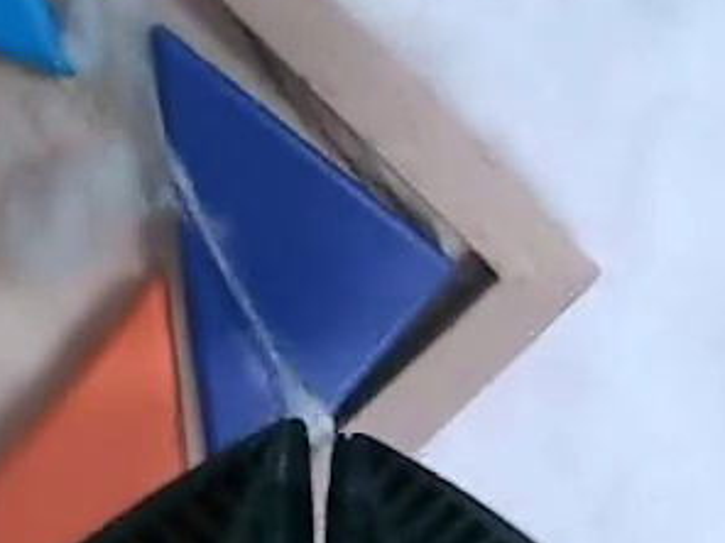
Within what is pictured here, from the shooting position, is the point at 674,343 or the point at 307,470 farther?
the point at 674,343

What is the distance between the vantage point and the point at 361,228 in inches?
5.47

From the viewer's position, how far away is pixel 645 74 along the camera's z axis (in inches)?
5.66

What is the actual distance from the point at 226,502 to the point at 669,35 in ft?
0.267

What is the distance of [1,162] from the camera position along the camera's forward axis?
5.44 inches

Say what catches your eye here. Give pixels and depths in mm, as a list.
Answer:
- dark blue triangle (302, 223): 138 mm

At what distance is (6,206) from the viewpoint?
5.49 inches

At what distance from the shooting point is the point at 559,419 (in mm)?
154

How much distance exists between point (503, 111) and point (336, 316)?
34 millimetres

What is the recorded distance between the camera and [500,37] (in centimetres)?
14.1

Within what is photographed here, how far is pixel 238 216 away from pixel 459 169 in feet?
0.093

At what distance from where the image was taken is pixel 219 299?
141 millimetres

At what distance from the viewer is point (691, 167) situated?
0.483 ft

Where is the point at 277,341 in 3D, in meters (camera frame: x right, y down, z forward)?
(-0.011, 0.009, 0.142)

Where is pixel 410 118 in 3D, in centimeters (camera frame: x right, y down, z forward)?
(0.6, -1.9, 13.6)

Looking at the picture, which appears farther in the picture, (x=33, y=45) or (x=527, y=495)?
(x=527, y=495)

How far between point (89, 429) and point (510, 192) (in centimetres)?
6.2
